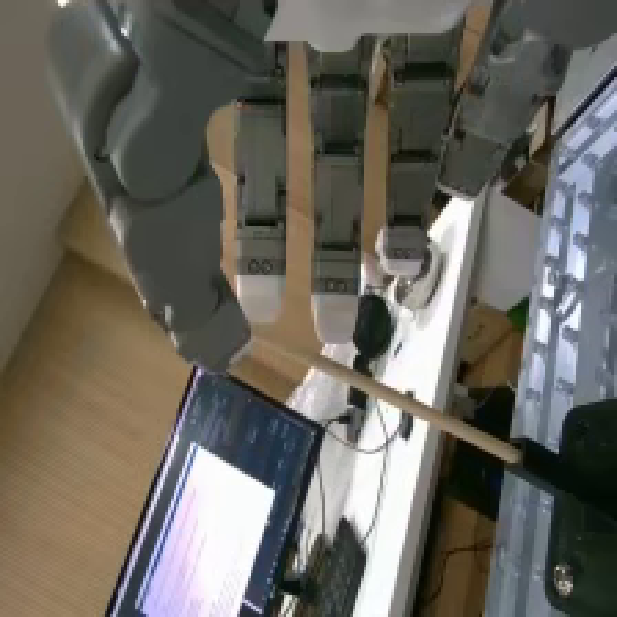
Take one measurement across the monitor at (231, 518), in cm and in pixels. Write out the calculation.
Real span ≈ 31.8 cm
Endpoints: (153, 491), (293, 541)
Span in the image = √((293 − 153)² + (541 − 491)²) = 149 px
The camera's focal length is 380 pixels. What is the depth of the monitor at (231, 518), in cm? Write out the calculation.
Depth = focal length × real span ÷ span in the image = 380 × 31.8 ÷ 149 = 81.1 cm
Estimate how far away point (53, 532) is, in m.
2.208
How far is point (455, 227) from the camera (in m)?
0.662
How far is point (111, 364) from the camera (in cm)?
242.2
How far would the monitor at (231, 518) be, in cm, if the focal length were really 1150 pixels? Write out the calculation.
Depth = focal length × real span ÷ span in the image = 1150 × 31.8 ÷ 149 = 245.4 cm
